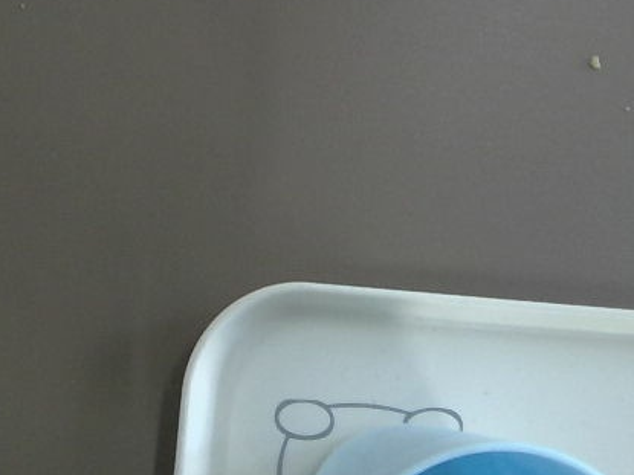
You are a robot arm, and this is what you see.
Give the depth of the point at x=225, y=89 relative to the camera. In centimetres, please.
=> 23.9 centimetres.
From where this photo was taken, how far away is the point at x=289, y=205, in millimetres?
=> 239 millimetres.
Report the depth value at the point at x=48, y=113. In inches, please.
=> 9.0 inches.
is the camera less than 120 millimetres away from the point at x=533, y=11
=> Nope.
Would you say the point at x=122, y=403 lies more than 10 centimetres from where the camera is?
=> Yep.
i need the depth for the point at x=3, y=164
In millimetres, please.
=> 226 millimetres.
